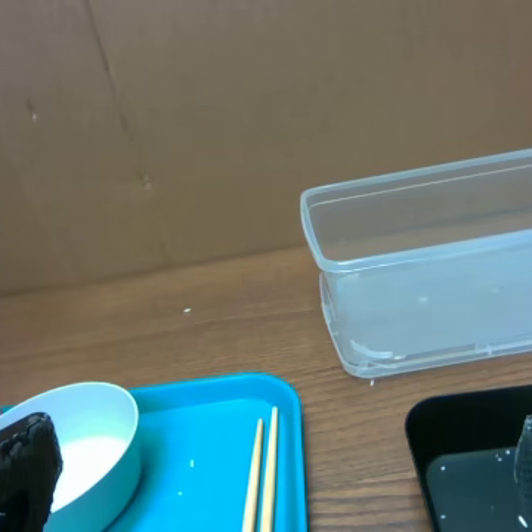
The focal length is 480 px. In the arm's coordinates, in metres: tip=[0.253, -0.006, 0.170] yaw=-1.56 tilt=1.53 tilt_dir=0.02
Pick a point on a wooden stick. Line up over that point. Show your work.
Wooden stick: at (257, 438)
Spot straight below the gripper: below the image
Offset right in the image ≈ -0.052 m
Offset up in the image ≈ 0.175 m
Image right, in the arm's axes = (cos(yaw), sin(yaw)) = (cos(-1.56), sin(-1.56)) = (0.011, -1.000)
Image up, in the arm's axes = (-sin(yaw), cos(yaw)) = (1.000, 0.011)
Move = offset right × image right + offset up × image up = -0.052 × (0.011, -1.000) + 0.175 × (1.000, 0.011) = (0.174, 0.054) m
Target = tip + move = (0.253, -0.006) + (0.174, 0.054) = (0.427, 0.048) m
Length of the move = √(0.174² + 0.054²) = 0.182 m
Lined up already (within 0.02 m)? 0.182 ≥ 0.02, so no
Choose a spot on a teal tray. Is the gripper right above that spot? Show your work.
Teal tray: at (203, 413)
Spot straight below the gripper: below the image
Offset right in the image ≈ -0.099 m
Offset up in the image ≈ 0.211 m
Image right, in the arm's axes = (cos(yaw), sin(yaw)) = (cos(-1.56), sin(-1.56)) = (0.011, -1.000)
Image up, in the arm's axes = (-sin(yaw), cos(yaw)) = (1.000, 0.011)
Move = offset right × image right + offset up × image up = -0.099 × (0.011, -1.000) + 0.211 × (1.000, 0.011) = (0.210, 0.101) m
Target = tip + move = (0.253, -0.006) + (0.210, 0.101) = (0.463, 0.095) m
Length of the move = √(0.210² + 0.101²) = 0.233 m
Lined up (within 0.02 m)? 0.233 ≥ 0.02, so no
